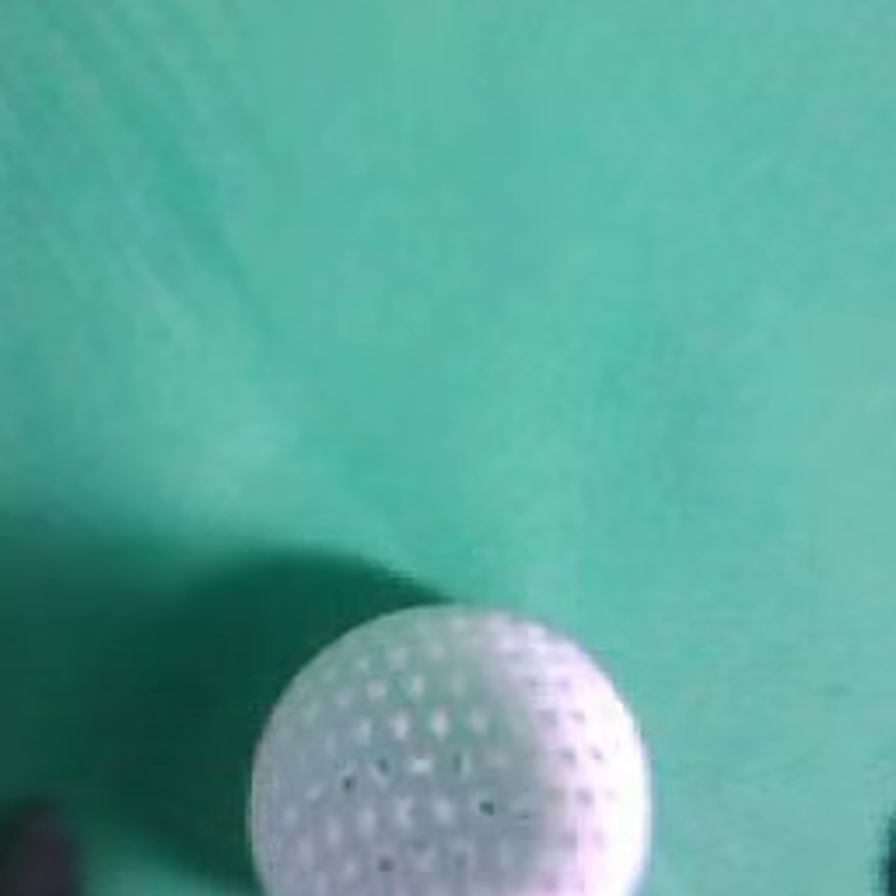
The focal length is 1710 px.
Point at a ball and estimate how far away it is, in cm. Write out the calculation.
Pixel: (453, 775)
Edge pixels: (250, 810), (649, 810)
Size in pixels = 649 − 250 = 399 px
Actual size ≈ 4.7 cm
Depth = focal length × actual size ÷ size in pixels = 1710 × 4.7 ÷ 399 = 20.1 cm
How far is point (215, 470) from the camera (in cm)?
22.9
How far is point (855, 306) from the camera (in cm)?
22.5
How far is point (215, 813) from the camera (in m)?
0.228
